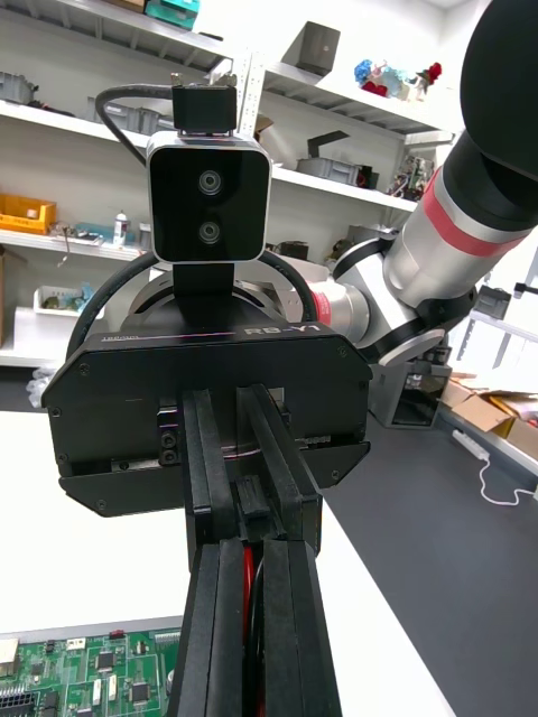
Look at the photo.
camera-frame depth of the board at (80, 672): 0.29 m
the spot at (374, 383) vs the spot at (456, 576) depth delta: 1.38 m
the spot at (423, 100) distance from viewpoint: 2.61 m
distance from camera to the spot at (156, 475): 0.16 m
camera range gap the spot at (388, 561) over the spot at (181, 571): 1.14 m
